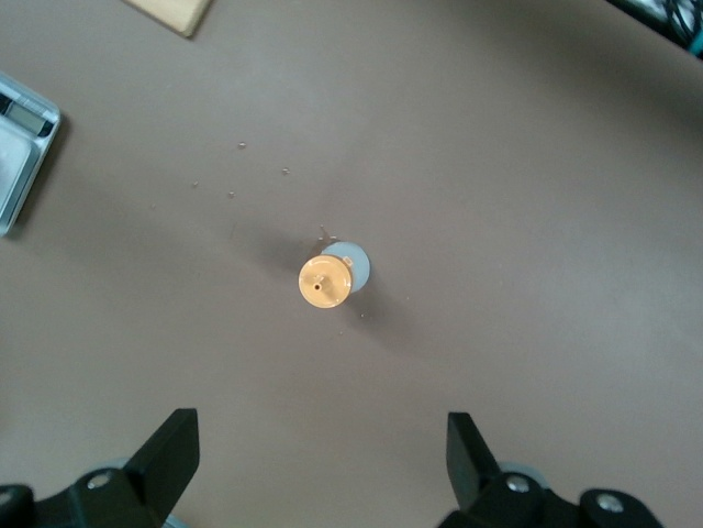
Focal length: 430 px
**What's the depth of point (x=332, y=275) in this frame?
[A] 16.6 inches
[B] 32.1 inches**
A

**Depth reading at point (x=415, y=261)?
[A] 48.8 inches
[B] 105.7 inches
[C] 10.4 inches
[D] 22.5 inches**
D

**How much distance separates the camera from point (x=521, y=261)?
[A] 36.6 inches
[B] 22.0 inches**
B

